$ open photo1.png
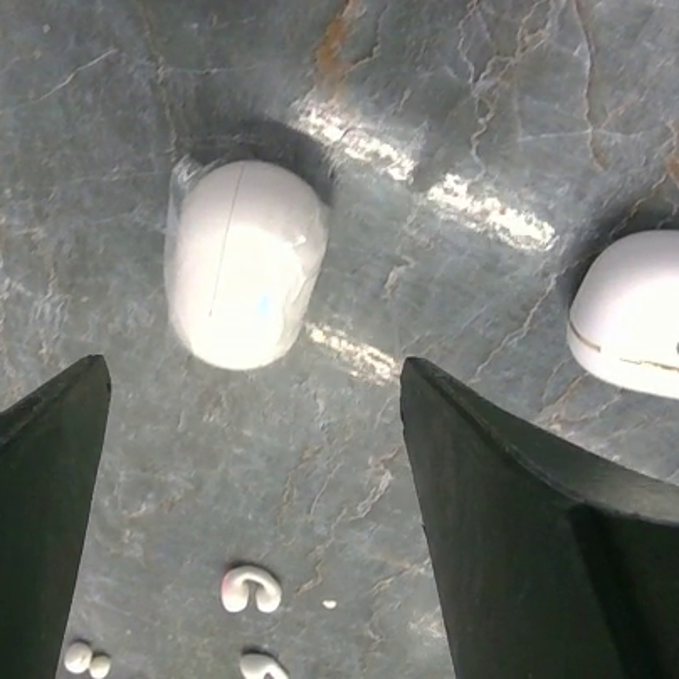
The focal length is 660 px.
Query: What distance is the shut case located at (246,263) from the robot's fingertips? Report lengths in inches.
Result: 1.2 inches.
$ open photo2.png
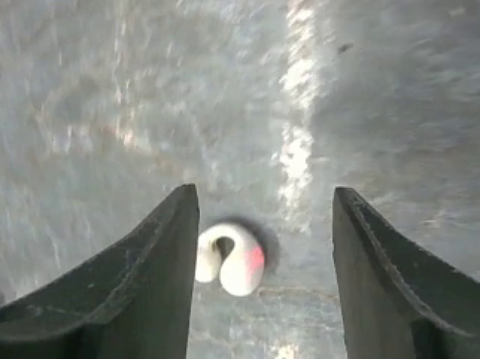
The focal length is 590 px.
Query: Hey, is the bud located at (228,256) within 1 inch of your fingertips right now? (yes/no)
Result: No.
